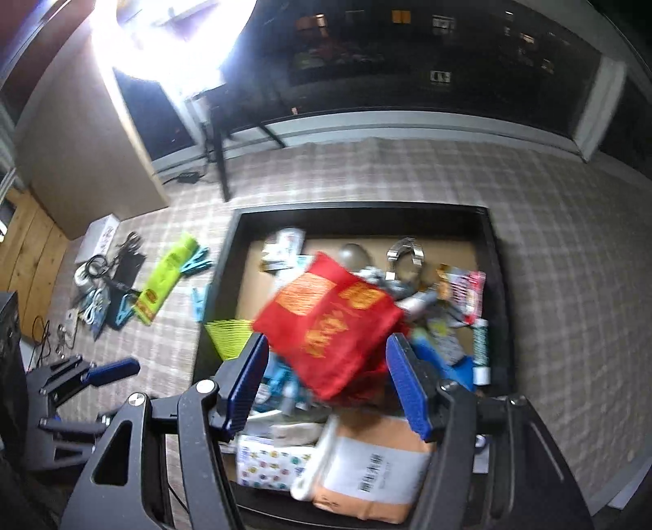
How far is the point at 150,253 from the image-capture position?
367 millimetres

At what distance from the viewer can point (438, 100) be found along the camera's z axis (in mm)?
350

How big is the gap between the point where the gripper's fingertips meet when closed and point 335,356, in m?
0.05

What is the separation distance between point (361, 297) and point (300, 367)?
0.07 metres

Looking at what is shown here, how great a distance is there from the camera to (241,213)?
298 mm

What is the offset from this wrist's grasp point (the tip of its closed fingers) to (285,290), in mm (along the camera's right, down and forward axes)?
(-35, -21, 82)

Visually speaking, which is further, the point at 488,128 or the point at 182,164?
the point at 182,164

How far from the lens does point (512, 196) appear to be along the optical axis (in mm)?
295

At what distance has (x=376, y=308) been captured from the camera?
0.19 metres

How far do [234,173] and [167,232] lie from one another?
0.540ft

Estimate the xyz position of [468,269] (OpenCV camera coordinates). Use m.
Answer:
(0.167, -0.003, 0.260)

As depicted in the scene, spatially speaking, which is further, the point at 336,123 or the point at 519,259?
the point at 336,123

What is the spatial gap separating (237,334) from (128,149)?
38.4cm

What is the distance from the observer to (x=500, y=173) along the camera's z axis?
12.47 inches

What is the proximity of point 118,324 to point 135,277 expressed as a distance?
9.0cm

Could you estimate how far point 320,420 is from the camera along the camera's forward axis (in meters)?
0.20

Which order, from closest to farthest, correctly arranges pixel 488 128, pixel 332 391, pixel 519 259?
pixel 332 391, pixel 519 259, pixel 488 128

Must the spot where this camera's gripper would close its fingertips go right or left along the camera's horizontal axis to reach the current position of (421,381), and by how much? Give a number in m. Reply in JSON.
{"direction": "right", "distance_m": 0.031}

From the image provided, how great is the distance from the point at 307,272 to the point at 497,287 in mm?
187

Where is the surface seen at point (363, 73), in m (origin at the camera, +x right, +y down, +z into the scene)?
(0.064, -0.339, 0.326)

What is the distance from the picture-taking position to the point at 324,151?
391 millimetres

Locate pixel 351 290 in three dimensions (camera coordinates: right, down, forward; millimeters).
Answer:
(20, 15, 201)

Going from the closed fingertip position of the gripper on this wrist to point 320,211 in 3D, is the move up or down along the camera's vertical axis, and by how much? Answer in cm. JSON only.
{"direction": "up", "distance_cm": 10.6}

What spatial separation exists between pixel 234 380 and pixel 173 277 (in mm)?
315

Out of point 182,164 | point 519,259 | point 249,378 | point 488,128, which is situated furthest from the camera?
point 182,164

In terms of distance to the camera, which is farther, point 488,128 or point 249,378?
point 488,128

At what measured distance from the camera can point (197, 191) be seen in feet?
1.35
